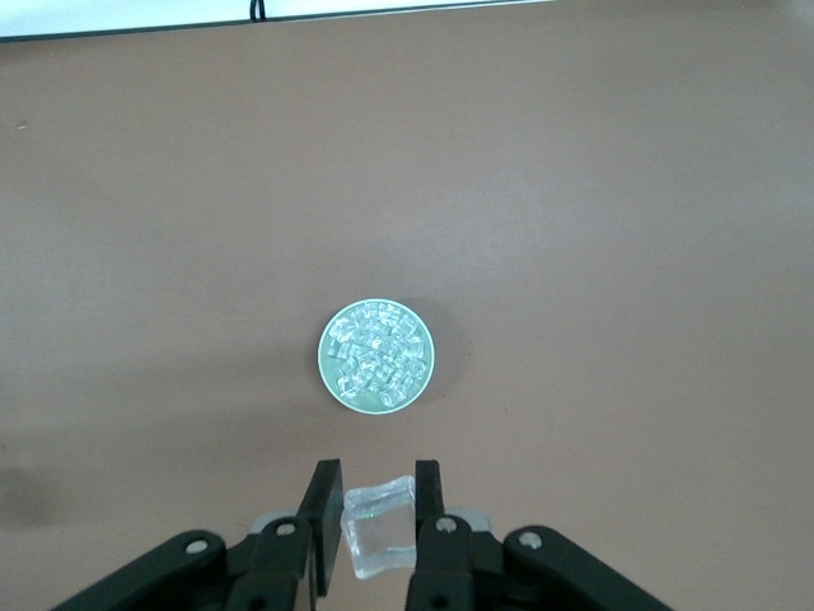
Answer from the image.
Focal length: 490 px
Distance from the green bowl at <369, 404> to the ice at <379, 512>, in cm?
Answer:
43.0 cm.
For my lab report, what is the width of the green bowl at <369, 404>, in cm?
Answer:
13.6 cm.
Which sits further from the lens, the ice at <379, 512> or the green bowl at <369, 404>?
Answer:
The green bowl.
